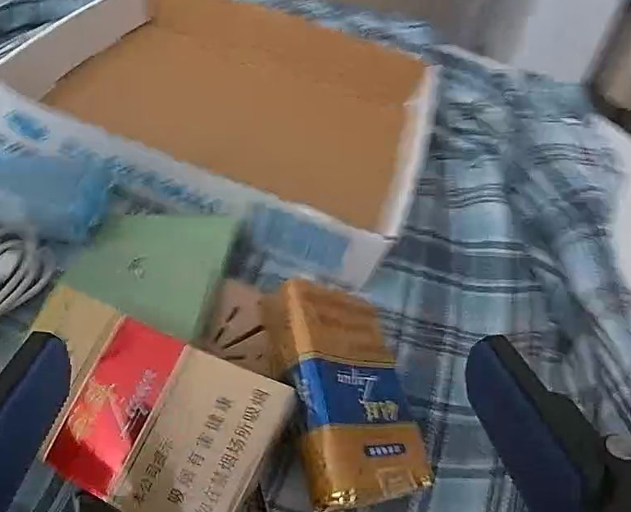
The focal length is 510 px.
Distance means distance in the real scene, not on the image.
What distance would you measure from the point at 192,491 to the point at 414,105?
299mm

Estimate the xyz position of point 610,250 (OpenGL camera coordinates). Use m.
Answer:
(0.168, -0.001, -0.252)

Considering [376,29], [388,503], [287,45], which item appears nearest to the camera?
[388,503]

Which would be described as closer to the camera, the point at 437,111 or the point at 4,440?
the point at 4,440

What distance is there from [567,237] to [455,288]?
68 mm

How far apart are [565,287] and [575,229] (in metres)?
0.03

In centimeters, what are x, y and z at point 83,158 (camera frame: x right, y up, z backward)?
(-12.0, 4.9, -23.7)

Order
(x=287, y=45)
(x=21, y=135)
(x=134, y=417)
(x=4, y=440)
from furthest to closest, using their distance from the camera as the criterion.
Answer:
(x=287, y=45), (x=21, y=135), (x=134, y=417), (x=4, y=440)

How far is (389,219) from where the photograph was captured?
0.761ft

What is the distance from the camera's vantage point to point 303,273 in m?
0.25

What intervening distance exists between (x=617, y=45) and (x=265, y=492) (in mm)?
1518

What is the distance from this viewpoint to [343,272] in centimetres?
24.0

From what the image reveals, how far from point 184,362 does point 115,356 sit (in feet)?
0.07

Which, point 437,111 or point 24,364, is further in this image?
point 437,111

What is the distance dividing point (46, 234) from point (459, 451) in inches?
8.30

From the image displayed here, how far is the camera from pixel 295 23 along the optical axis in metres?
0.34

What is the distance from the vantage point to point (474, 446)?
205mm

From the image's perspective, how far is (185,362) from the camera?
0.14m

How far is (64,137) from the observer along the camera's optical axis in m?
0.23

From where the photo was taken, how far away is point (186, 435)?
127 millimetres

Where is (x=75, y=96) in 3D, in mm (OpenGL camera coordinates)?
(-157, 103, -291)

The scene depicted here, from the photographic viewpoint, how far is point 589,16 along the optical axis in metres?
1.09

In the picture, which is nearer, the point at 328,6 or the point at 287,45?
the point at 287,45
